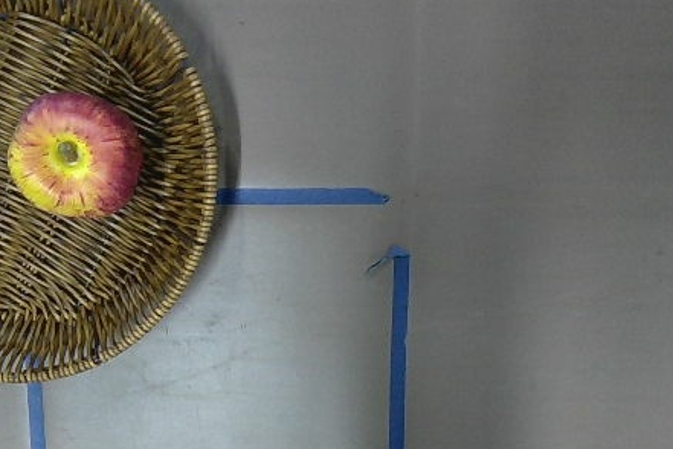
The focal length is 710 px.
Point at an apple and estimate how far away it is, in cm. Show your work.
Pixel: (74, 151)
Opposite edges: (57, 212), (96, 96)
Size in the image = sqrt((96 - 57)**2 + (212 - 96)**2) = 122 px
True size ~ 6.4 cm
Depth = focal length * true size / size in the image = 710 * 6.4 / 122 = 37.2 cm
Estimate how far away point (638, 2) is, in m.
0.410
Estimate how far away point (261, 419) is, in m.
0.465
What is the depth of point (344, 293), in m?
0.447
